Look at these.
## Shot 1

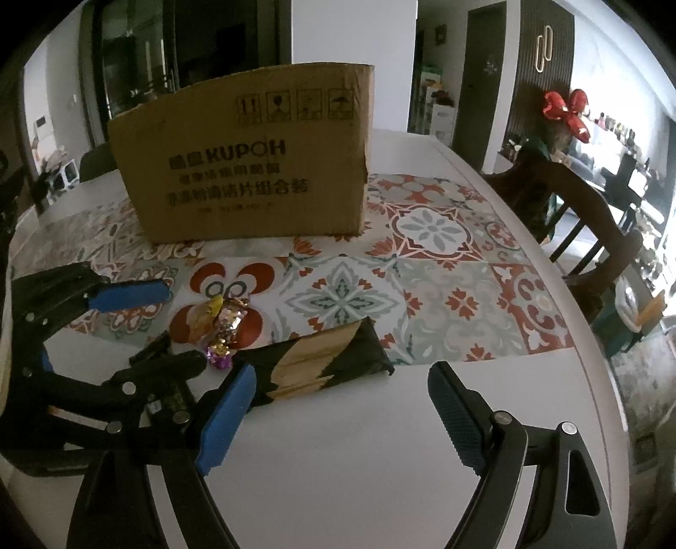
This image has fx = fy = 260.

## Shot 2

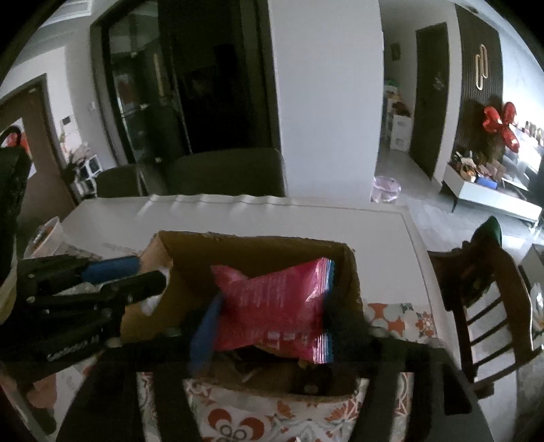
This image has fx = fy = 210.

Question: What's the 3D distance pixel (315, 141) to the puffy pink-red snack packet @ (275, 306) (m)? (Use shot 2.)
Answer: 1.218 metres

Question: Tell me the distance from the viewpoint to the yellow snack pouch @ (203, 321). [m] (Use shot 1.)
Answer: 0.144 metres

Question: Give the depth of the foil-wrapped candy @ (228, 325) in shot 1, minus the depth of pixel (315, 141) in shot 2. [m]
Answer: -1.001 metres

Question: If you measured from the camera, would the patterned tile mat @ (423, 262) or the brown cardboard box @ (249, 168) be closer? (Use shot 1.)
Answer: the brown cardboard box

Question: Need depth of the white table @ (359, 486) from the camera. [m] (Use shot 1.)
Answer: 0.103 metres

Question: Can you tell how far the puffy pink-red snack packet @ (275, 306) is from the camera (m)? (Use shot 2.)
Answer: 0.107 metres

